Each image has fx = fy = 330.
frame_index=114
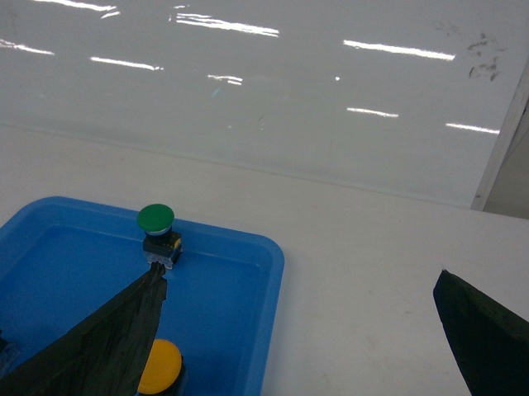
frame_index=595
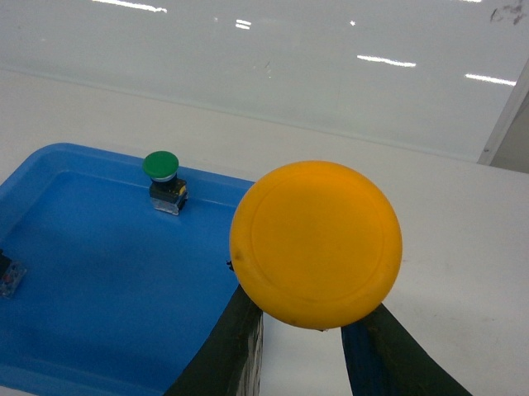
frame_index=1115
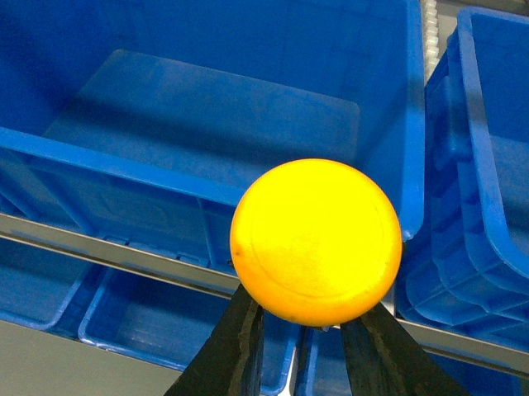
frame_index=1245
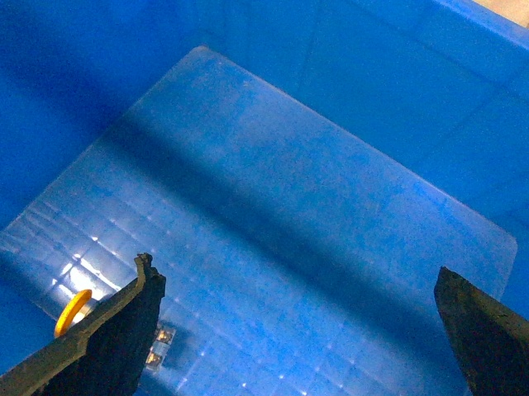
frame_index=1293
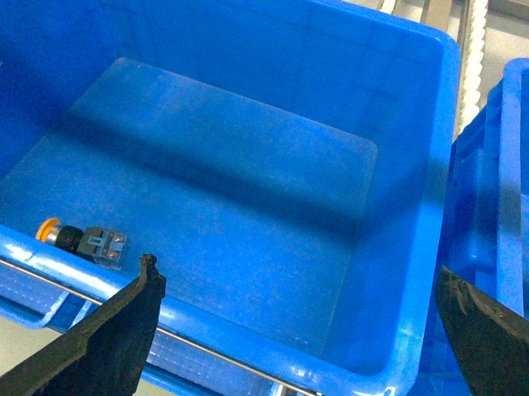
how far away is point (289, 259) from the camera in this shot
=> 0.361 m
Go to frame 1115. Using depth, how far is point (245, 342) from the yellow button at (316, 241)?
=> 0.026 m
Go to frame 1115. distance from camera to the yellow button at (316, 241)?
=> 0.070 m
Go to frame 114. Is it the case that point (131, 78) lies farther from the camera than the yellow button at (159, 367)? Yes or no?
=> yes
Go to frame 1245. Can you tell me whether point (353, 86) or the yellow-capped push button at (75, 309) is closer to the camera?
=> the yellow-capped push button at (75, 309)
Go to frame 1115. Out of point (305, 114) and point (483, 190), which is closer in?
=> point (483, 190)
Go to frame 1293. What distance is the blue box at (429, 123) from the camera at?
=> 0.263 m
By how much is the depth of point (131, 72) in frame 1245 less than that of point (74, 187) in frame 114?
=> 0.170 m
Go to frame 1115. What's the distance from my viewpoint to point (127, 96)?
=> 0.469 m
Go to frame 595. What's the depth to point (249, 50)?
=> 0.496 m
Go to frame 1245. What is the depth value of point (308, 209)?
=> 0.313 m
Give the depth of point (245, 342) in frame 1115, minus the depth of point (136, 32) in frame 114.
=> -0.426 m
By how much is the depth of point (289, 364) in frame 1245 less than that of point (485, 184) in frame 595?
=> 0.215 m
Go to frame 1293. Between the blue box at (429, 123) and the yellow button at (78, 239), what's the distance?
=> 0.327 m
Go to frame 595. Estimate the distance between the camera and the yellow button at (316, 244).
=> 0.069 m
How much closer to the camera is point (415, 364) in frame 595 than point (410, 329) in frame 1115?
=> 0.264 m
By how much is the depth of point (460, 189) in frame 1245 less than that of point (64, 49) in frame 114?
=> 0.211 m
